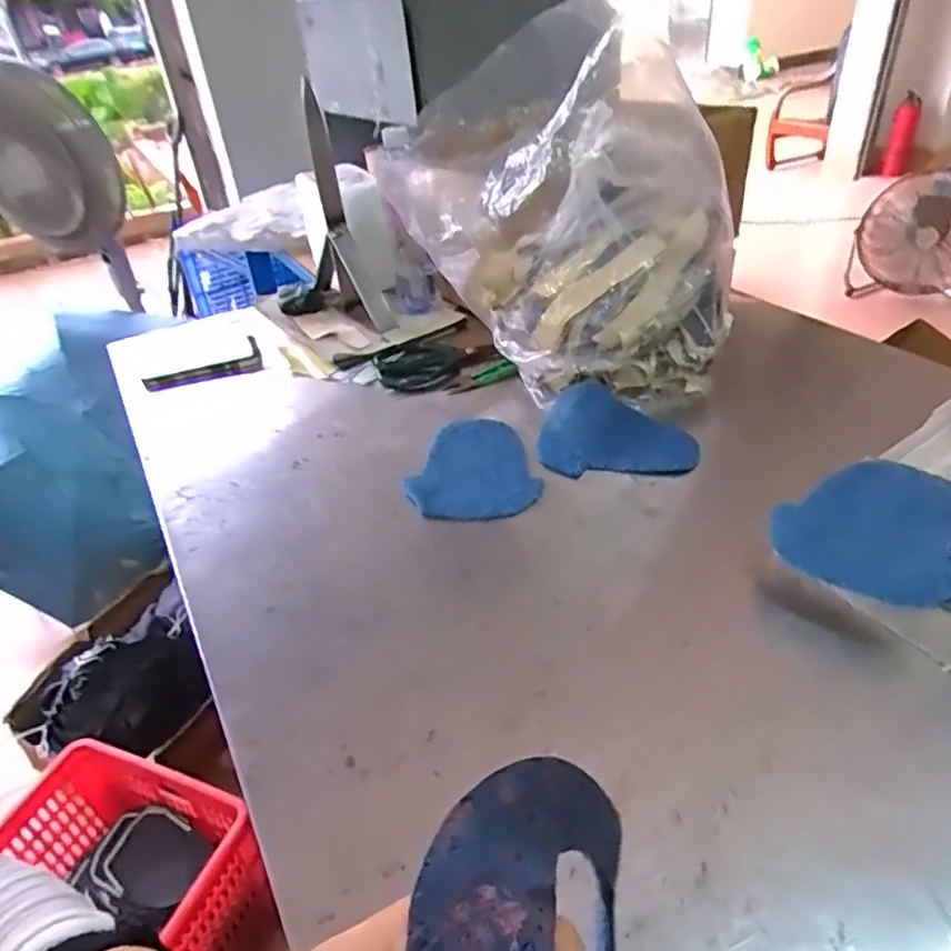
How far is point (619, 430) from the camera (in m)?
0.65
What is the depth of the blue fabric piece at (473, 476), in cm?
65.1
